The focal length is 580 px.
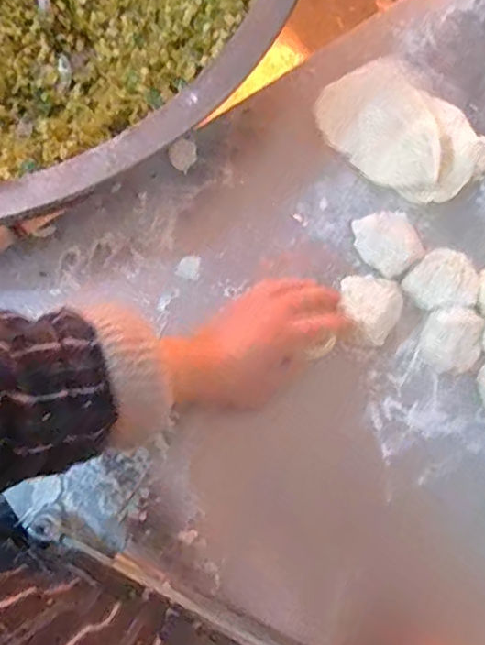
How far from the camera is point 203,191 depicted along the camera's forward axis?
545 mm

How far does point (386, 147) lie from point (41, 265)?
1.113 feet

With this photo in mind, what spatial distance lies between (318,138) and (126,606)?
43.6cm

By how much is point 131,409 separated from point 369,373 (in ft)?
0.750

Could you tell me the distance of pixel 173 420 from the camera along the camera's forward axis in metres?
0.495

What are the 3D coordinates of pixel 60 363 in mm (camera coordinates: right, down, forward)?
(-110, 24, 355)

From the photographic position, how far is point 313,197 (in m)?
0.548

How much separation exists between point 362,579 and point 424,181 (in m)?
0.359

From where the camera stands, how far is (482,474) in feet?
1.637

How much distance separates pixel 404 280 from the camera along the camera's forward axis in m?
0.520

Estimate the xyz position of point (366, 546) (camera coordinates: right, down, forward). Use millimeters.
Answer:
(103, 186, 482)

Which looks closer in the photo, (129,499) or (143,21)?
(129,499)

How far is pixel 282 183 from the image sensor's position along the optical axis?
55.0 centimetres

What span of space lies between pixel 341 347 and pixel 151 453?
0.187m

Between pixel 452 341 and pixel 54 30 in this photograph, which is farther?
pixel 54 30

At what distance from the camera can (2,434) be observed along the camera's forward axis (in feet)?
1.085

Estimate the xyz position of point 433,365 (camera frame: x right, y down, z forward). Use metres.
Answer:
(0.166, 0.037, 0.502)

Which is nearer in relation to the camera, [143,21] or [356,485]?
[356,485]

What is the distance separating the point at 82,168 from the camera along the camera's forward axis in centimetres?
46.1

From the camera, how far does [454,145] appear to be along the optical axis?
544 mm

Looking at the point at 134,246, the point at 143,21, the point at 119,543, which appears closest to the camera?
the point at 119,543

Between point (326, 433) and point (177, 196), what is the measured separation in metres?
0.256

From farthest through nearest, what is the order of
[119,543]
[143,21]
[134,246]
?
[143,21] → [134,246] → [119,543]
